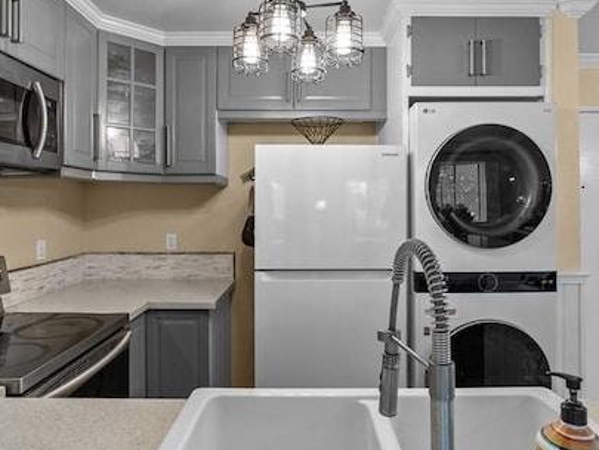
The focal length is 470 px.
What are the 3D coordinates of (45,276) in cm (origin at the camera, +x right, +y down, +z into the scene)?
(-140, 28, 263)

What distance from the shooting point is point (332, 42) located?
1.59 meters

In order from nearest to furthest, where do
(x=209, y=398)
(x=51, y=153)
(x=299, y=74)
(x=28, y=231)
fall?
(x=209, y=398) < (x=299, y=74) < (x=51, y=153) < (x=28, y=231)

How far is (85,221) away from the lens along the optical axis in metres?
3.15

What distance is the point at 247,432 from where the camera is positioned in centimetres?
106

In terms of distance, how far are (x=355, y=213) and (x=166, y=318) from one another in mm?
1076

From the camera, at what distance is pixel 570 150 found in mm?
2346

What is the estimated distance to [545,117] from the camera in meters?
2.16

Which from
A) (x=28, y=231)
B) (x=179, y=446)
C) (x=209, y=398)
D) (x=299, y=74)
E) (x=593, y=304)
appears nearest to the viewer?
(x=179, y=446)

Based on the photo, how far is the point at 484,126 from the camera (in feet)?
7.08

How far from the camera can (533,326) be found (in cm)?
218

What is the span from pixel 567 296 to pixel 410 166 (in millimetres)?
1053

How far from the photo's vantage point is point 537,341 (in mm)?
2180

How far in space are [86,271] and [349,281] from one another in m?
1.84

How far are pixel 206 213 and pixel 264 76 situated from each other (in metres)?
0.98

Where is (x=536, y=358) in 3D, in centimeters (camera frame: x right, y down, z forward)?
(109, 61, 219)

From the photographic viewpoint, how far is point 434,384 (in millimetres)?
636

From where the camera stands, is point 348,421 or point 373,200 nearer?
point 348,421

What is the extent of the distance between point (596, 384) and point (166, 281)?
3.02 m

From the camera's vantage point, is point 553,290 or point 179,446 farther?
point 553,290

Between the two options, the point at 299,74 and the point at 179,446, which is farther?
the point at 299,74

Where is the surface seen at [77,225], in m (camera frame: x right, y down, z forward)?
(-1.42, 0.00, 3.05)

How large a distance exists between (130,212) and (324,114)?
1.43m
